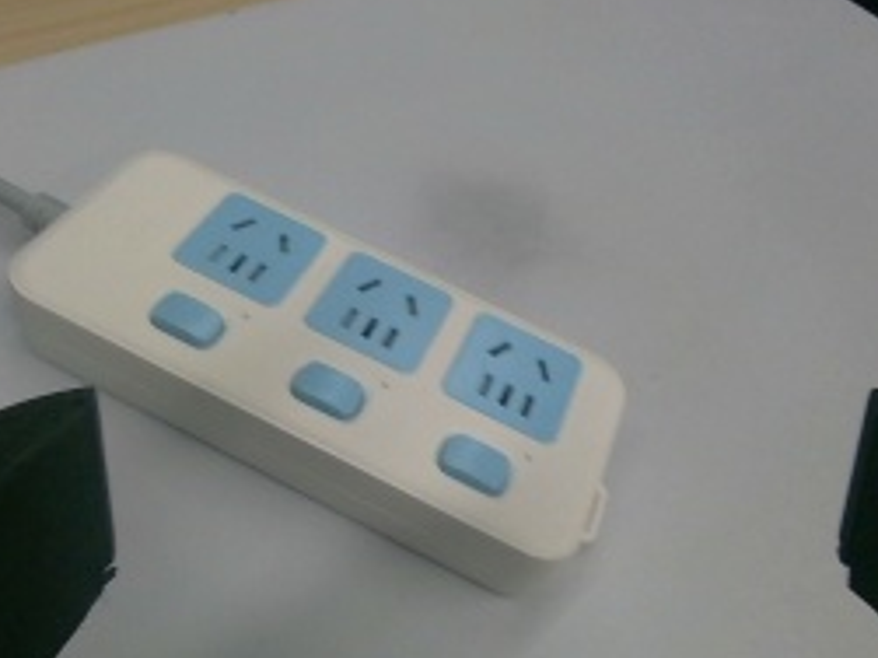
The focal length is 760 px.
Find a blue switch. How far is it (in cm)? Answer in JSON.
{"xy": [473, 463], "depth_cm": 19.4}
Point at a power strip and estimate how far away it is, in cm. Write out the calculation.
Pixel: (414, 407)
Edge pixels: (55, 228), (603, 502)
Apparent size = √((603 − 55)² + (502 − 228)²) = 613 px
Actual size ≈ 16.5 cm
Distance from the camera = focal length × actual size / apparent size = 760 × 16.5 / 613 = 20.5 cm
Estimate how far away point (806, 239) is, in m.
0.33
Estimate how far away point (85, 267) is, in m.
0.20
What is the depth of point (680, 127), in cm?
36.3
